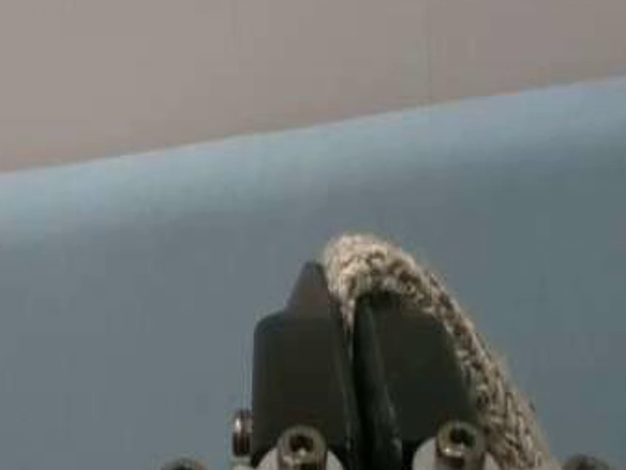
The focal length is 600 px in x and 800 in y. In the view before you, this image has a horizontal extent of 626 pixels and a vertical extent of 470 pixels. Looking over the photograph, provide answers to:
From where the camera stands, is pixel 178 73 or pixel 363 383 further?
pixel 178 73

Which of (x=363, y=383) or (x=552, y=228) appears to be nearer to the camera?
(x=363, y=383)

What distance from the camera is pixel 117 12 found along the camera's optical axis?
64.4 centimetres

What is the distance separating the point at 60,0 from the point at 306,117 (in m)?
0.28

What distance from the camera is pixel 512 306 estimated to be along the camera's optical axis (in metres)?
0.57

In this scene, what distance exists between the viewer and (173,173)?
0.57m

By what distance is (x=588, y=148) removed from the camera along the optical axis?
55.5cm

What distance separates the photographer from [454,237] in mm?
557

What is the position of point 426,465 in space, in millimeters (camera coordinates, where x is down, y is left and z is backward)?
(27, -18, -92)

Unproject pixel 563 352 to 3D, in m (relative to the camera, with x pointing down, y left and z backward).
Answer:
(0.085, -0.238, -0.576)

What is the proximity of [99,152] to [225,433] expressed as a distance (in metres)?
0.28

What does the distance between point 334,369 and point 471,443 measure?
2.7 centimetres

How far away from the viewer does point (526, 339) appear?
0.57 meters

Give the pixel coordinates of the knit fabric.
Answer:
(482, 369)

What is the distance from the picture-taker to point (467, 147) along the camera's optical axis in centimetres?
56.1

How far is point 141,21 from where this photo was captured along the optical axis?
0.65 m

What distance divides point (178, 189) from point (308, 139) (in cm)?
12.8
